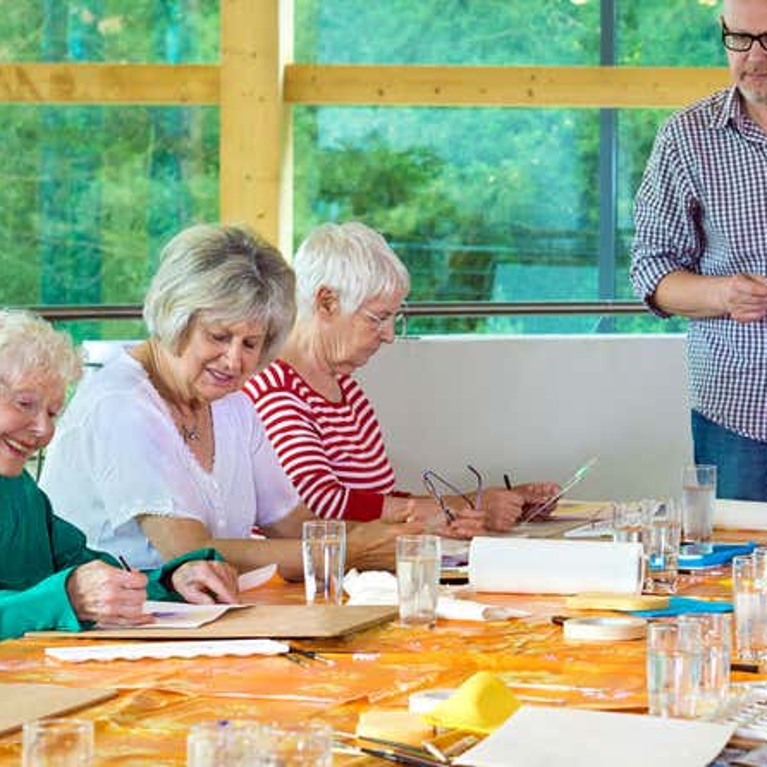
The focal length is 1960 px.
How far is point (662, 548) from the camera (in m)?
3.148
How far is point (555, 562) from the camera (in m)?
3.074
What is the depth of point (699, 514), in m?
3.605
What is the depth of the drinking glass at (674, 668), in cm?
216.0
